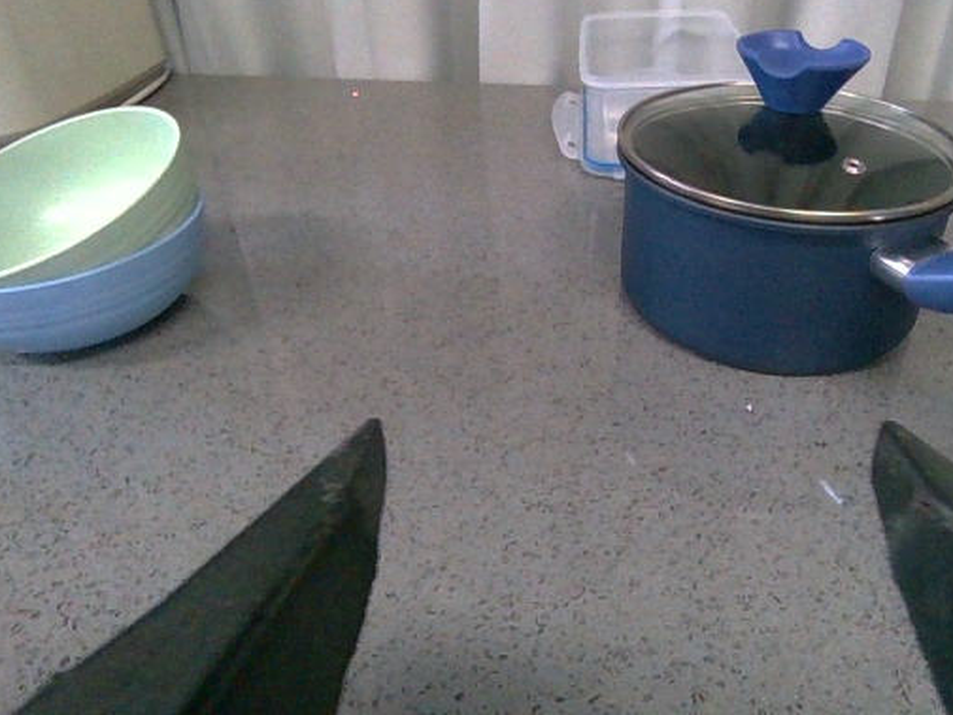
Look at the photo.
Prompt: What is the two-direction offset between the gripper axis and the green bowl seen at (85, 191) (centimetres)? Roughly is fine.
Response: 27 centimetres to the left, 10 centimetres down

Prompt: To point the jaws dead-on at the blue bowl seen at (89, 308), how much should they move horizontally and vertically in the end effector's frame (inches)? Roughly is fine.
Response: 9 inches to the left, 4 inches down

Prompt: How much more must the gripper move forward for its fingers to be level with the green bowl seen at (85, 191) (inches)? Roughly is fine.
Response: ~12 inches

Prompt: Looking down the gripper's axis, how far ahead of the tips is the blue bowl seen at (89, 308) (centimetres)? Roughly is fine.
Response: ~21 centimetres

